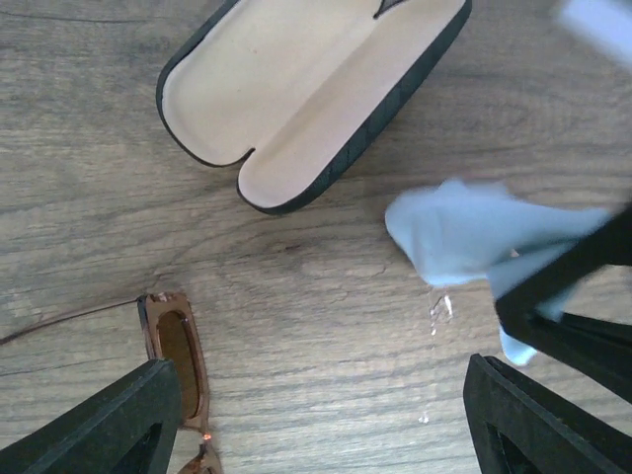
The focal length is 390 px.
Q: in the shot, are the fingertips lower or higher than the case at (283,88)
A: lower
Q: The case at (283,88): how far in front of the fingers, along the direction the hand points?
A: 16.6 centimetres
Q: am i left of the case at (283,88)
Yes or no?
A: no
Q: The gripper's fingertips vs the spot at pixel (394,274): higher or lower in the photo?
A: lower
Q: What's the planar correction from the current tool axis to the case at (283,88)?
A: left 2.1 centimetres, up 5.7 centimetres
